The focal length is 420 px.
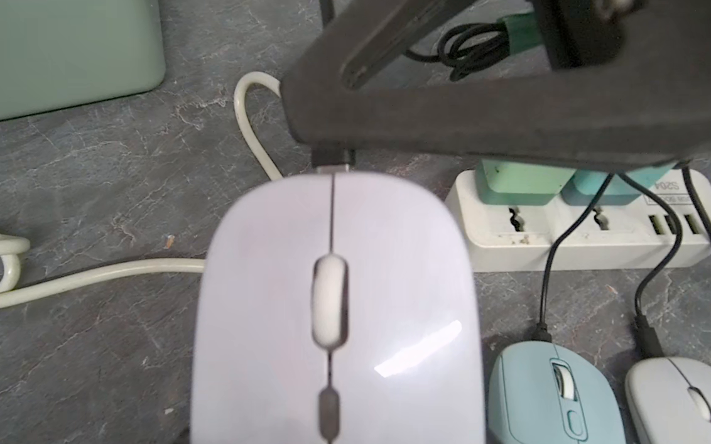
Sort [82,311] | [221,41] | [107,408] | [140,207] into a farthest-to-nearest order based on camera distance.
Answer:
[221,41] > [140,207] > [82,311] > [107,408]

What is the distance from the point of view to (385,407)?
7.7 centimetres

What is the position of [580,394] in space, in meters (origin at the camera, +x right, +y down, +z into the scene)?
(0.105, 0.076, 0.203)

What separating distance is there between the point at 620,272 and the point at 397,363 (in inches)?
9.58

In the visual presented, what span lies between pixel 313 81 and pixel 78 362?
0.205m

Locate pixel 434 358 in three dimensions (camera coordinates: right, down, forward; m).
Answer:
(0.014, 0.024, 0.079)

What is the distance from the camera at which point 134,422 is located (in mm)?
200

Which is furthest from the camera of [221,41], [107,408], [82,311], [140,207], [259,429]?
[221,41]

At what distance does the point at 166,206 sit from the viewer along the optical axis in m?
0.256

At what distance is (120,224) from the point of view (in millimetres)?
247

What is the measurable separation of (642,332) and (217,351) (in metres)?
0.251

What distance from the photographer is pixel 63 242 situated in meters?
0.238

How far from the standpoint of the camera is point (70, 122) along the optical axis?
27.7 cm

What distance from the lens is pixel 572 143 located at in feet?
0.231

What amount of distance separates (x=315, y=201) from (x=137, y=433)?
0.585 ft

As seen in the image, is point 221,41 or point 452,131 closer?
point 452,131

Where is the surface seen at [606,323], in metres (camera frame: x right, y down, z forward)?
(0.144, 0.055, 0.250)

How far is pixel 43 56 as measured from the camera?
0.231 metres

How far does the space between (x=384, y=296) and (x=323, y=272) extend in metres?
0.012

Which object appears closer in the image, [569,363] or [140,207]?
[569,363]

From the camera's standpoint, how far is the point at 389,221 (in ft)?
0.281

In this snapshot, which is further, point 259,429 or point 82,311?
point 82,311

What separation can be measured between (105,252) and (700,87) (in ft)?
0.869
